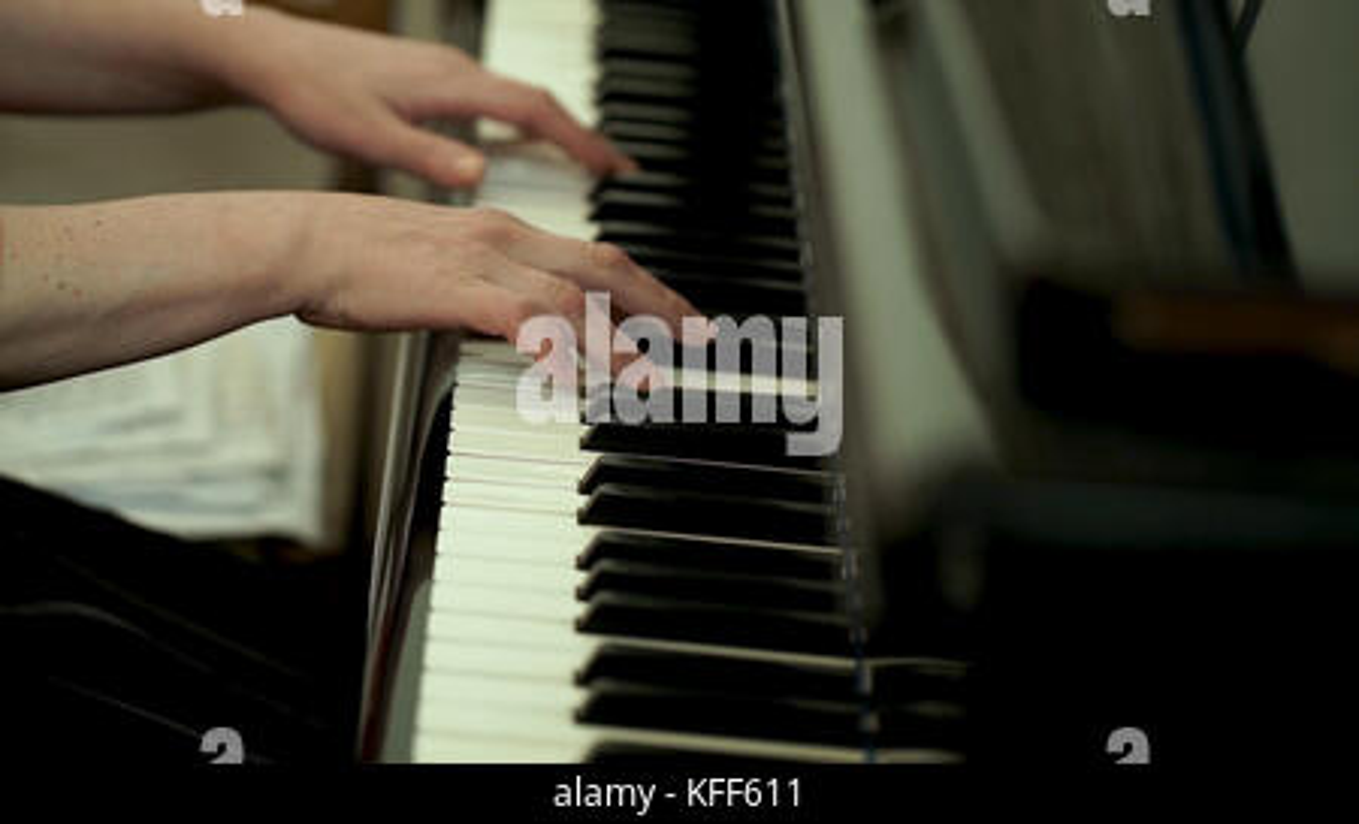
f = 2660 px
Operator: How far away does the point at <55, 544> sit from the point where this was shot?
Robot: 108.1 centimeters
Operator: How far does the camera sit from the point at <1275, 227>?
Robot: 90.0 centimeters
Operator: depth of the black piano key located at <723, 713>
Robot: 86.0 centimeters
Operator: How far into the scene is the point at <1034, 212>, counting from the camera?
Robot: 87.0 centimeters
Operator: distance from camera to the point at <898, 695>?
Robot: 84.9 centimeters
